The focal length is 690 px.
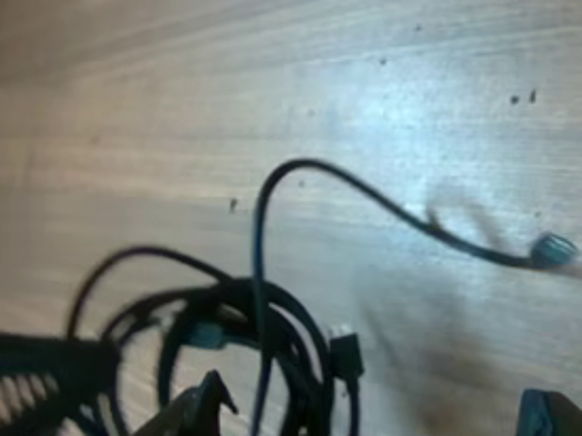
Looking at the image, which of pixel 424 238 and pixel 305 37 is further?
pixel 305 37

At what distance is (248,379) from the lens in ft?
1.533

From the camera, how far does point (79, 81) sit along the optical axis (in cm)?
68.6

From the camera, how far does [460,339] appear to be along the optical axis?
360mm

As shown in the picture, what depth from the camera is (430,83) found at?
0.393 metres

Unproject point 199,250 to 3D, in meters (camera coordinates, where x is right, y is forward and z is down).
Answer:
(-0.065, 0.522, 0.023)

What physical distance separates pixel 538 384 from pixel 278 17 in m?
0.309

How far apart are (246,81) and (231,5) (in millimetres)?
71

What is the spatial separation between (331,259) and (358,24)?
0.153 meters

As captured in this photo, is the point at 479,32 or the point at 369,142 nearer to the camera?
the point at 479,32

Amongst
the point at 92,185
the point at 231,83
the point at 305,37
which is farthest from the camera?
the point at 92,185

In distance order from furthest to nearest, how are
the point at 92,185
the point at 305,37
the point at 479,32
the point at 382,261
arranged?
the point at 92,185 > the point at 305,37 > the point at 382,261 > the point at 479,32

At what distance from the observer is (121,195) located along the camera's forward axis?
0.604 meters

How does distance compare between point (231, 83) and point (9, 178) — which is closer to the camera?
point (231, 83)

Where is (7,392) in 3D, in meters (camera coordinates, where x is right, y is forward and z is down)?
(-0.108, 0.285, 0.067)

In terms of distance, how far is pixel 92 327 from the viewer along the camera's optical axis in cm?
60.8

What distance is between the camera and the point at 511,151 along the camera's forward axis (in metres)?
0.352

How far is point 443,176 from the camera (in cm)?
37.9

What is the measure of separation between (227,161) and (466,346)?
0.235 metres

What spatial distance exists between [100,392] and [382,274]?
0.171 metres

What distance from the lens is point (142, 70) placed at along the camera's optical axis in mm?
608

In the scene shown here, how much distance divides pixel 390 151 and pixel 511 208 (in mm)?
89

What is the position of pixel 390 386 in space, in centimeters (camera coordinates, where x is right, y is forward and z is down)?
(5.7, 38.9, 9.4)
